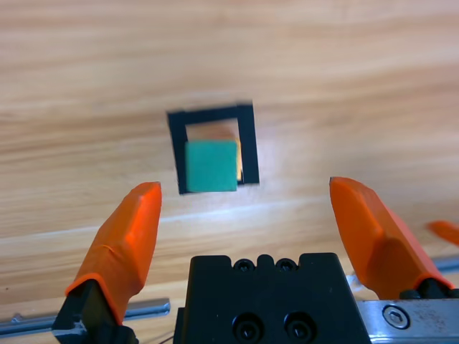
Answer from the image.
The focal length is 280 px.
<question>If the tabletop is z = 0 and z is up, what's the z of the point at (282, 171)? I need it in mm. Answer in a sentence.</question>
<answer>Its height is 0 mm.</answer>
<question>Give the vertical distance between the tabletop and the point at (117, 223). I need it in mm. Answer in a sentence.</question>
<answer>It's 246 mm up.</answer>
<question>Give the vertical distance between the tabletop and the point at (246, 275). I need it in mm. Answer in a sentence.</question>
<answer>It's 278 mm up.</answer>
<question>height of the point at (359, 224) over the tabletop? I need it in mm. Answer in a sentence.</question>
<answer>It's 246 mm up.</answer>
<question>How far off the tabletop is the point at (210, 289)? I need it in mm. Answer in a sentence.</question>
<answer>It's 281 mm up.</answer>
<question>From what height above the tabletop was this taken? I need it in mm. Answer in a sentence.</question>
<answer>The camera is at 345 mm.</answer>
